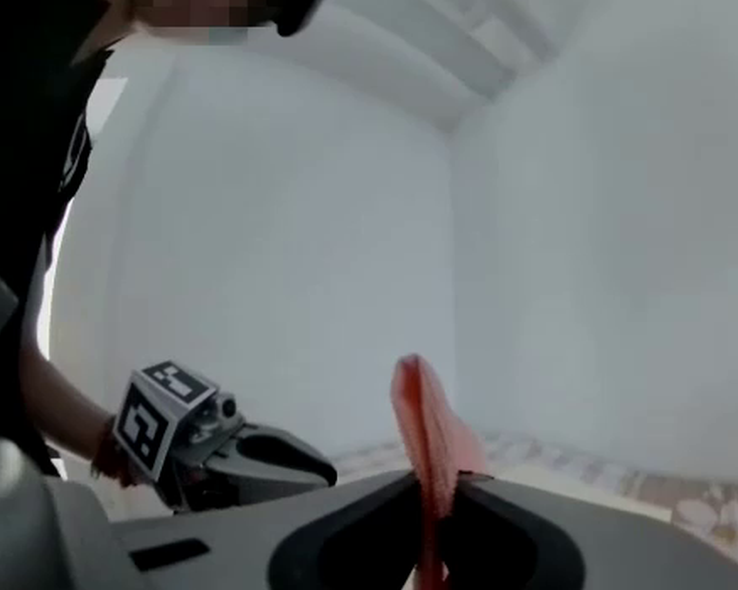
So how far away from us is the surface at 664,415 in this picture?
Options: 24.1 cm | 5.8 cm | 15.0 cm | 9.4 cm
24.1 cm
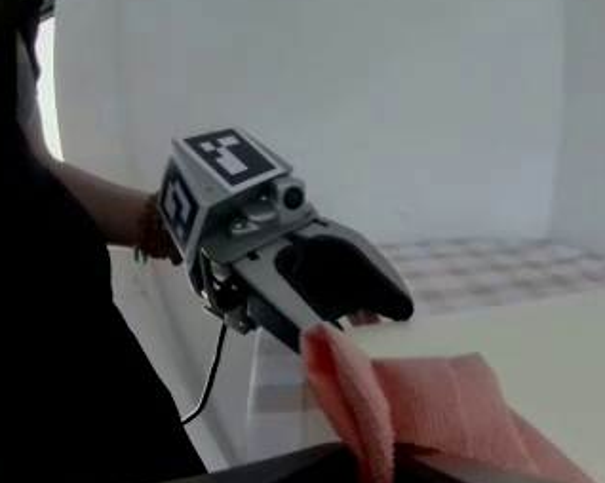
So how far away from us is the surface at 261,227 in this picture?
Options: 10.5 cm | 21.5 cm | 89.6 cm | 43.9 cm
21.5 cm
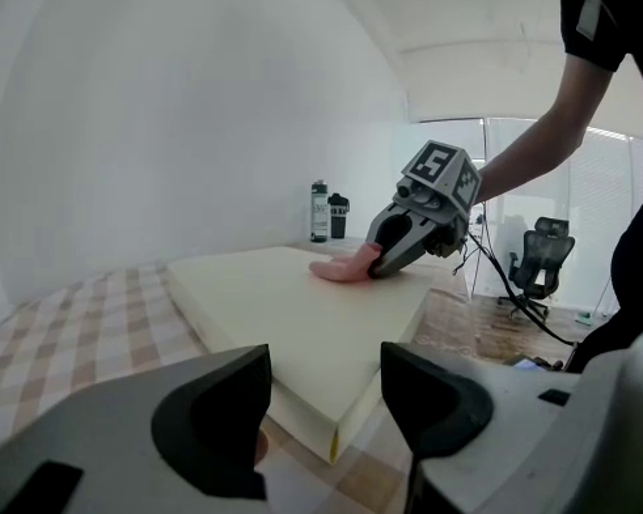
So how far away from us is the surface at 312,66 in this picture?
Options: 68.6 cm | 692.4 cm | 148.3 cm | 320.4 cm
68.6 cm
